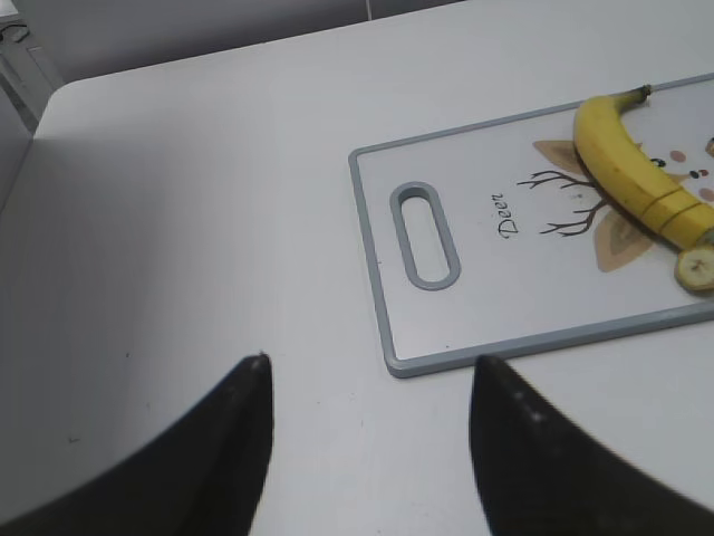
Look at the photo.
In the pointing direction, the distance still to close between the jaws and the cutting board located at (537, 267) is 25 cm.
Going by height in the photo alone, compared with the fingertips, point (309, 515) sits lower.
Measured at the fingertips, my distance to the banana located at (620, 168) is 34 cm.
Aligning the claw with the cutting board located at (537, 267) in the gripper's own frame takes 12 cm to the right and 8 cm down.
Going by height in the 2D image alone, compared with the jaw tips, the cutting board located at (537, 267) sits higher.
